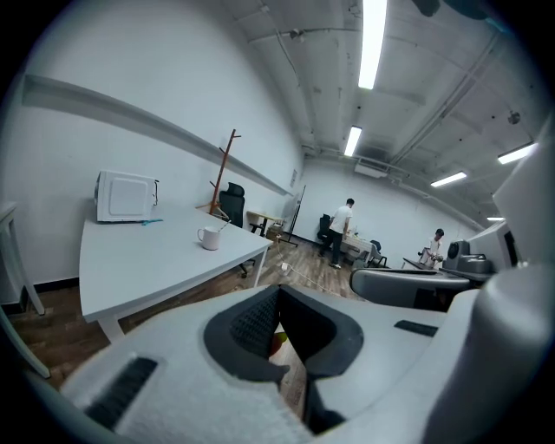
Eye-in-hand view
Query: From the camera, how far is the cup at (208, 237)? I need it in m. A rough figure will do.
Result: The cup at (208, 237) sits about 0.5 m away.
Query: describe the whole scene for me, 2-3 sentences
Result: It's a fisheye view of a white-walled room with strip lights on the ceiling and a brown floor. A white table on the left holds a light-coloured mug and a white box-shaped appliance, with a wooden coat stand and a dark office chair behind it. Two people in light tops are further back near desks, and the black gripper fingers are in the foreground.
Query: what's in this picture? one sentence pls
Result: A wide-angle wrist or gripper camera view of an office-like room, with dark gripper fingers in front, a white table to the left and two people in the background.
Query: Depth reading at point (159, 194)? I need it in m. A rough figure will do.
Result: Depth: 1.0 m.
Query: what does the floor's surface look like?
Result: It has a brown wood-plank look.
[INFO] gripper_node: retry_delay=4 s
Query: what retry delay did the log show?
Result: 4 s
